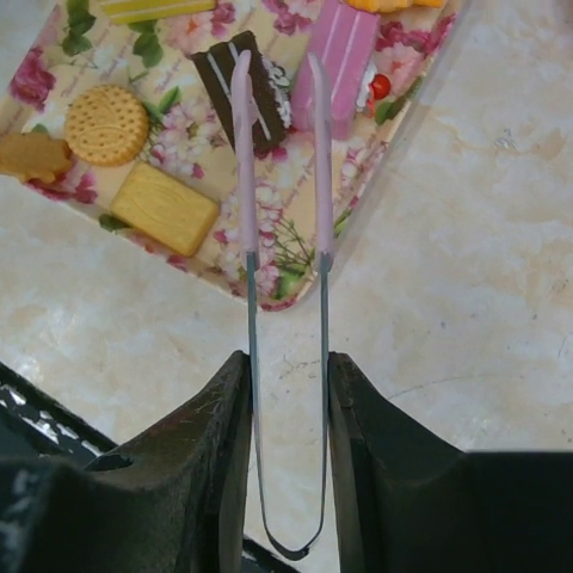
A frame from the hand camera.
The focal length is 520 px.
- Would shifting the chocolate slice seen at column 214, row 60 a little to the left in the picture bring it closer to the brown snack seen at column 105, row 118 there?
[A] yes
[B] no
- A
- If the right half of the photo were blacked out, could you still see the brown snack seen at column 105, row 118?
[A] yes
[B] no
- A
